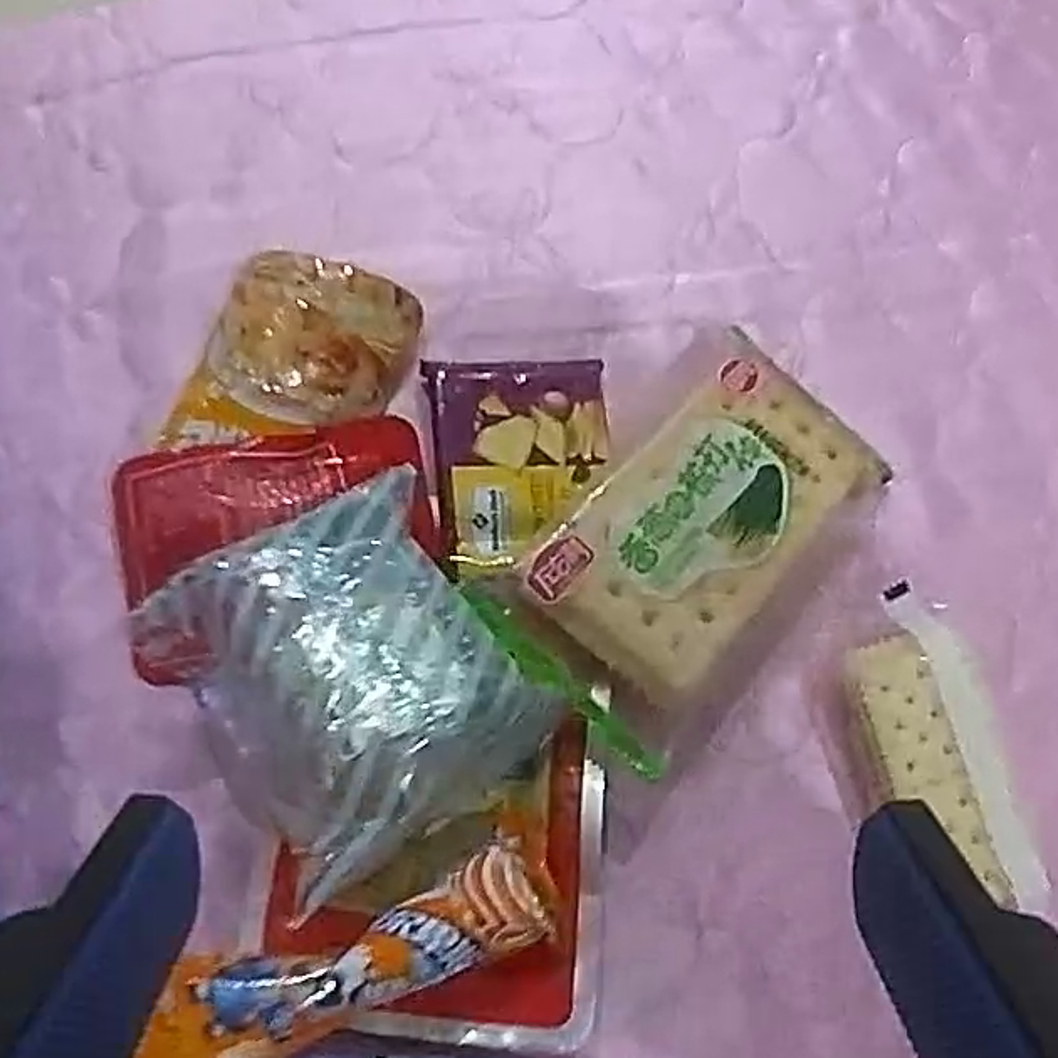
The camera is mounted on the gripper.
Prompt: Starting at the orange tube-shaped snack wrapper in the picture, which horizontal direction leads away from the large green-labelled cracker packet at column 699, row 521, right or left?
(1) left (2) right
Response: (1) left

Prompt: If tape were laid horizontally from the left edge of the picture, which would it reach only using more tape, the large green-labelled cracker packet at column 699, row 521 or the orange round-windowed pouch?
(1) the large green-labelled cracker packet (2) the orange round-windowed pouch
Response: (1) the large green-labelled cracker packet

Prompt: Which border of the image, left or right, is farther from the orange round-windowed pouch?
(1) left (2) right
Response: (2) right

